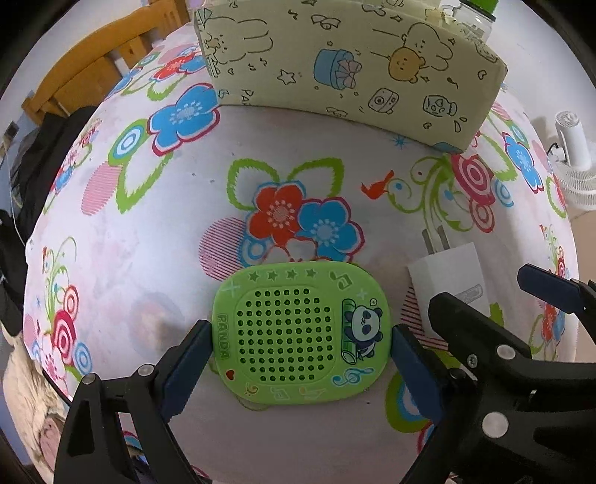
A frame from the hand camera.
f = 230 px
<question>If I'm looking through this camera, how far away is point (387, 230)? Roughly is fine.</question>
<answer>12 cm</answer>
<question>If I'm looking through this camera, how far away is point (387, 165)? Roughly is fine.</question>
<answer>13 cm</answer>
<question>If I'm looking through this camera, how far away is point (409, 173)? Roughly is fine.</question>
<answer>13 cm</answer>
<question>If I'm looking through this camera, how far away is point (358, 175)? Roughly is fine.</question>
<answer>13 cm</answer>
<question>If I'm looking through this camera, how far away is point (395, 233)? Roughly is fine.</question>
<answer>12 cm</answer>
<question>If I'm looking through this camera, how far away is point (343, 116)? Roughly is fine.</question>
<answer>14 cm</answer>
